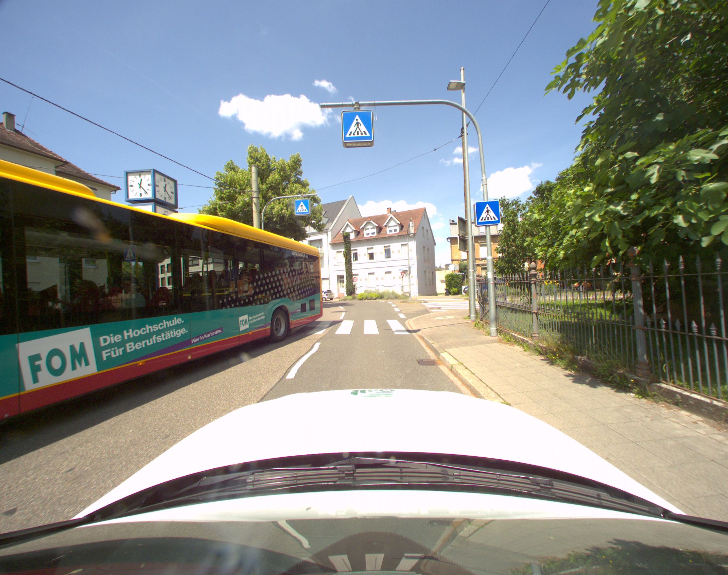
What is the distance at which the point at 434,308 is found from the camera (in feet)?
53.8

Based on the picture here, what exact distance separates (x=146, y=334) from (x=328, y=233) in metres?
39.0

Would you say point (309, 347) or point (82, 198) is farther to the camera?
point (309, 347)

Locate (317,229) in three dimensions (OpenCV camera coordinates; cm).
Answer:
(-386, -413, 2035)

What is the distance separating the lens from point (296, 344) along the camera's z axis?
7445 mm

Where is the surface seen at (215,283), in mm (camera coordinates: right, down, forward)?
(-4631, -85, 8201)

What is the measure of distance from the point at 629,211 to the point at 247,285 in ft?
23.1

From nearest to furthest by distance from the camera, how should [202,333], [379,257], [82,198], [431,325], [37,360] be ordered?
1. [37,360]
2. [82,198]
3. [202,333]
4. [431,325]
5. [379,257]

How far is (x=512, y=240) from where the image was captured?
9.53 metres

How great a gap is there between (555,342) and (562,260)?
1.35 meters

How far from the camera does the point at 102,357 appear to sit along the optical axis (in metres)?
3.59

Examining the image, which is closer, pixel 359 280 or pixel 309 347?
pixel 309 347

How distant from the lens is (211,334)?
17.7 feet

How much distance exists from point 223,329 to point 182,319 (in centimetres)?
102

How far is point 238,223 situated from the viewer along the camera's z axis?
21.3 ft

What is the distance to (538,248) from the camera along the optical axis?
653 centimetres

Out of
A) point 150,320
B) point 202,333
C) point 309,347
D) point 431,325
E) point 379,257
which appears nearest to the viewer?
point 150,320

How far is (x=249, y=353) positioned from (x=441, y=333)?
17.5 ft

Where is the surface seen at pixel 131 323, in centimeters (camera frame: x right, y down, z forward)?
(-344, 54, 395)

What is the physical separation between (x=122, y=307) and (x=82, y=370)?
3.06 ft

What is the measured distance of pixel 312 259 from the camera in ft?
33.5

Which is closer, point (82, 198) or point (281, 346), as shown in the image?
point (82, 198)

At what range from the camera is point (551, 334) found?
5.43 metres
